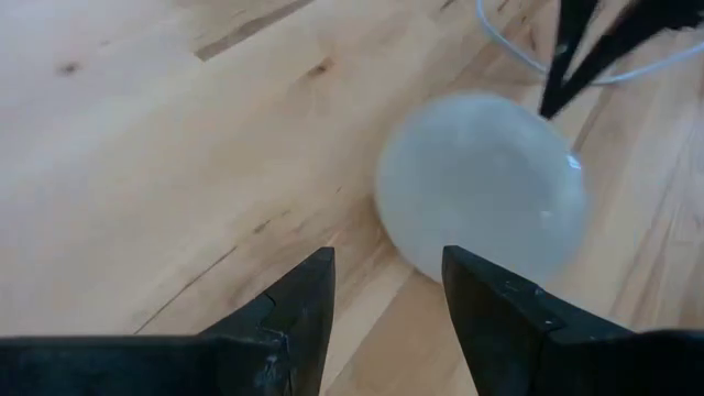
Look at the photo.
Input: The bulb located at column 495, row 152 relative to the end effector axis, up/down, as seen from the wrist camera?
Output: up by 0.3 centimetres
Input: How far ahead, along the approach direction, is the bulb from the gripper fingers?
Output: 14.9 centimetres
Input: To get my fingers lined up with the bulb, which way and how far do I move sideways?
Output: right by 8.8 centimetres
